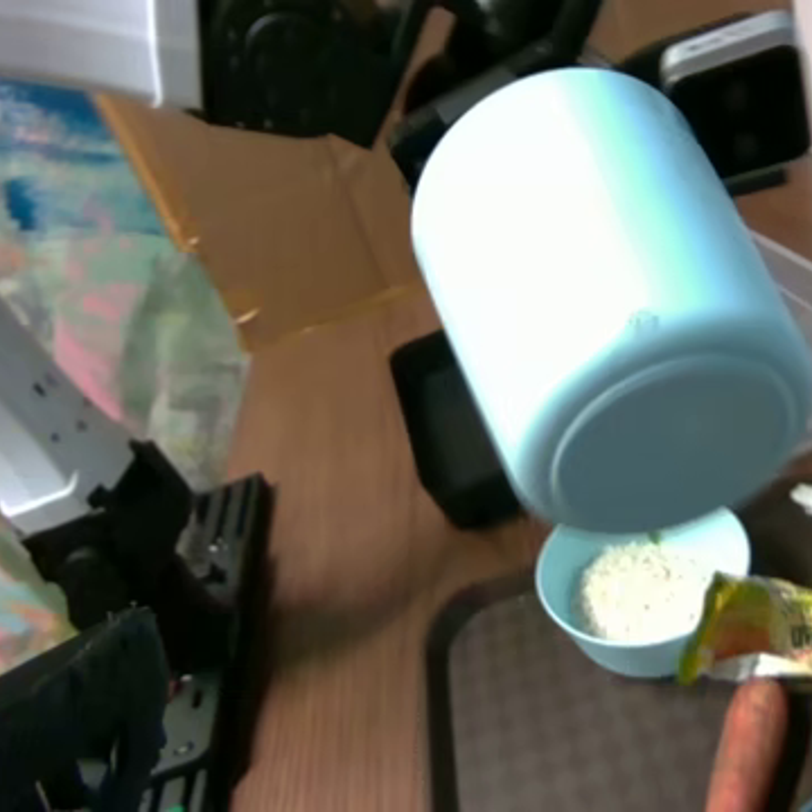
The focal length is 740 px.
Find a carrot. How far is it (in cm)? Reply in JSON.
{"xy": [754, 729], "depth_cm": 33.4}
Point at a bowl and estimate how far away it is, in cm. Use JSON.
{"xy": [704, 544], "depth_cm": 43.9}
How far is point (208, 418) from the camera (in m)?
1.048
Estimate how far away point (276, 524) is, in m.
0.635
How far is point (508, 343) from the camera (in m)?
0.134
